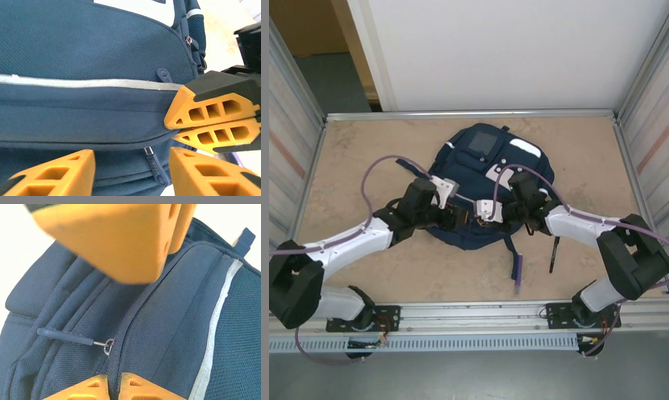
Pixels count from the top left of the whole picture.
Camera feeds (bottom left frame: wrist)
relative position of the backpack located at (x=165, y=324) wrt fingertips in gripper coords
Roughly is fine. Say it as you would aloud.
=> One inch to the right / zero inches up / two inches forward.
